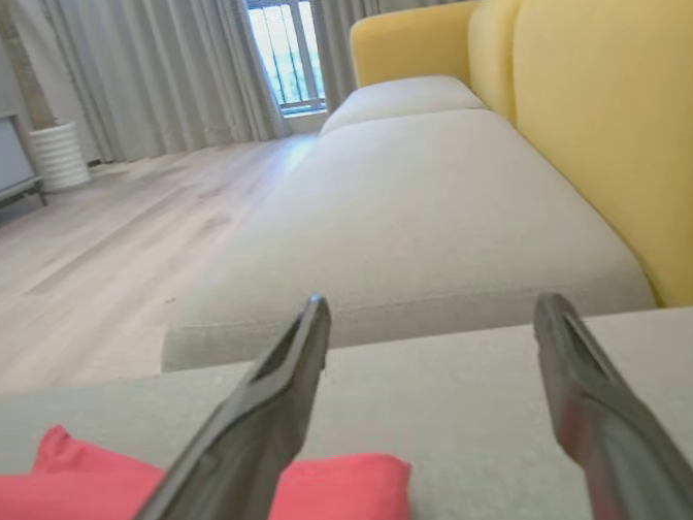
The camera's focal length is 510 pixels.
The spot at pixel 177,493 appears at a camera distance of 7 centimetres.
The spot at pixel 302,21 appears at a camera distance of 353 centimetres.
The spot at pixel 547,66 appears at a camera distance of 98 centimetres.
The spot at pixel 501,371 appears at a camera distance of 33 centimetres.
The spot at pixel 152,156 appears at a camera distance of 387 centimetres.
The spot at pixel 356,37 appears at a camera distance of 260 centimetres.
